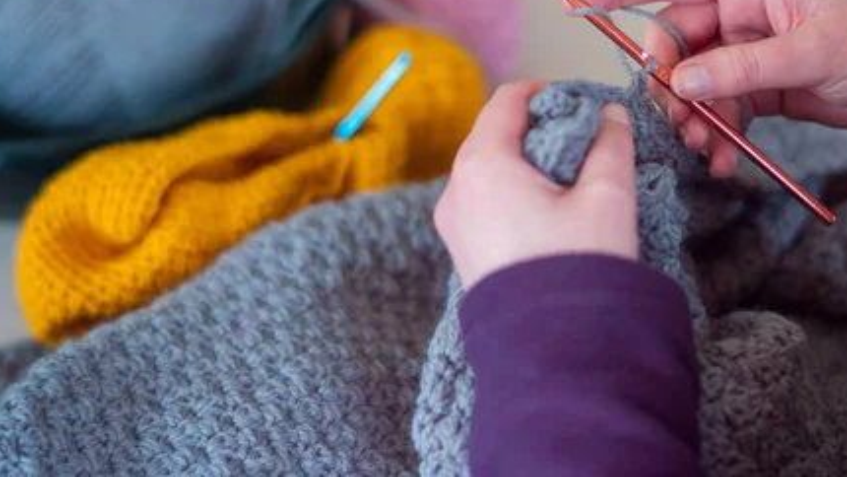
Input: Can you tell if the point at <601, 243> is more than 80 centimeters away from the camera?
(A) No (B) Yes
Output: A
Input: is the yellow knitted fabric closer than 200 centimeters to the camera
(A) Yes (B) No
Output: A
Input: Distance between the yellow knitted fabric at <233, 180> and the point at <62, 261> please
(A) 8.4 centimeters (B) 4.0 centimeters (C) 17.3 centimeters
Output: A
